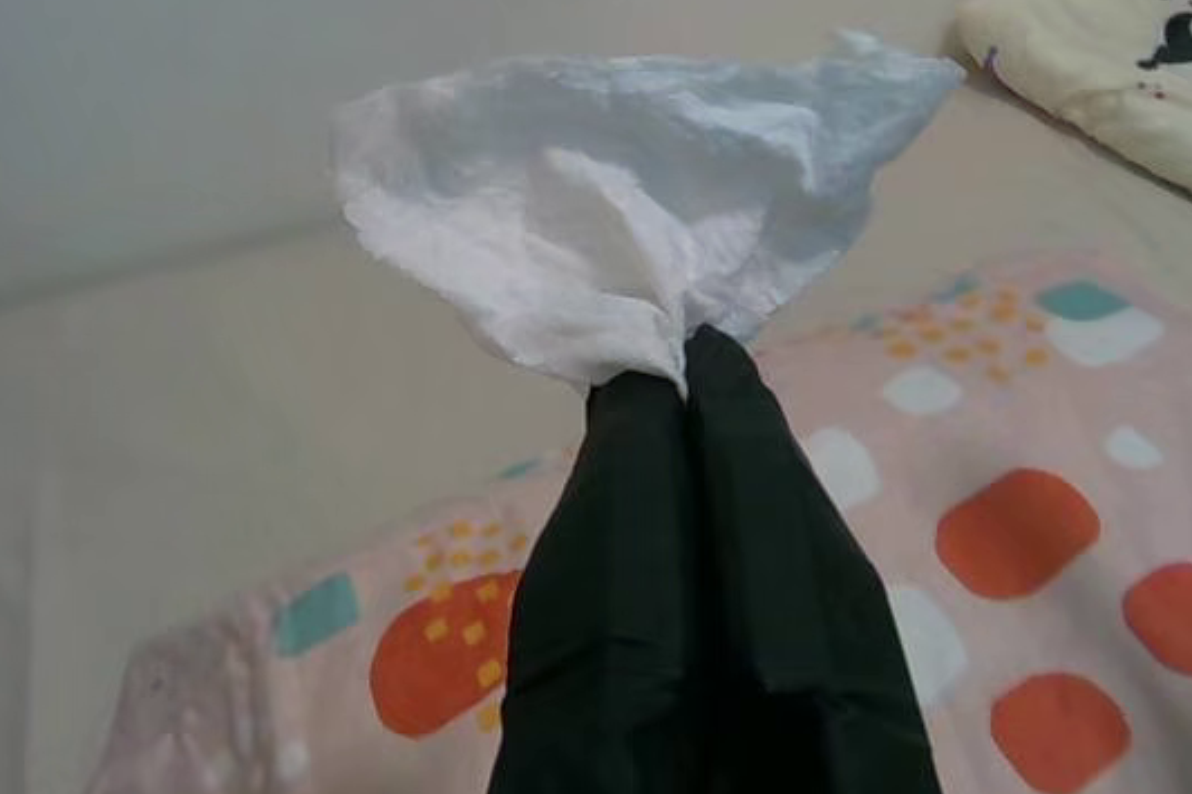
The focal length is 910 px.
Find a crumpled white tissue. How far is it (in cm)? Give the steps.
Position in the image: (620, 191)
Edges: (359, 238), (867, 201)
Span in the image = sqrt((867 - 359)^2 + (238 - 201)^2) = 509 px
Actual span: about 6.6 cm
Distance = focal length * actual span / span in the image = 910 * 6.6 / 509 = 11.8 cm
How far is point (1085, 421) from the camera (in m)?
0.429
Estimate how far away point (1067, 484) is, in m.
0.397
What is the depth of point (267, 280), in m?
0.826
